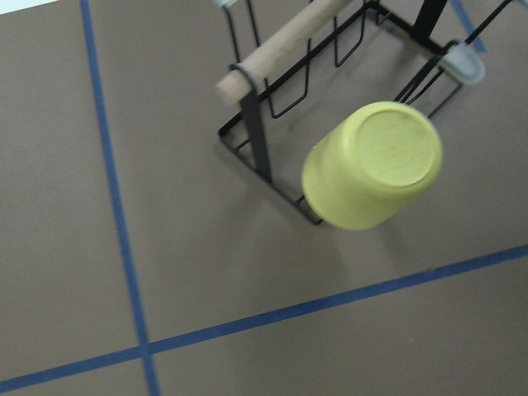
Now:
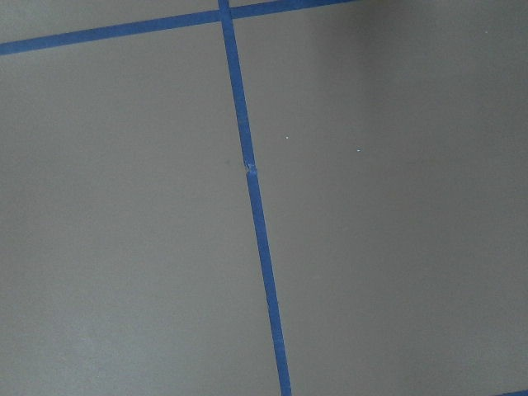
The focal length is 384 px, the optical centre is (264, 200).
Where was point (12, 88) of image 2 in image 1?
out of view
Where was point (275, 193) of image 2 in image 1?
out of view
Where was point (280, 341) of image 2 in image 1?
out of view
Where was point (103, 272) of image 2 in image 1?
out of view
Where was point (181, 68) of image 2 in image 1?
out of view
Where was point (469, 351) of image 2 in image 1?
out of view
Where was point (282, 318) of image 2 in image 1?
out of view
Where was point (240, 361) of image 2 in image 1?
out of view
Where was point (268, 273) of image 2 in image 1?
out of view
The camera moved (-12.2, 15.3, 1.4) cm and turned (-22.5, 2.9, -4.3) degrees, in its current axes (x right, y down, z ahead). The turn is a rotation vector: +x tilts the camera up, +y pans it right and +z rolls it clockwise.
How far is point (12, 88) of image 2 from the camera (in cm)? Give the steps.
Same point in image 1: out of view, so can't triangulate
Depth ~ 33.5 cm
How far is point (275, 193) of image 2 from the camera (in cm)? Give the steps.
Same point in image 1: out of view, so can't triangulate
Depth ~ 35.3 cm
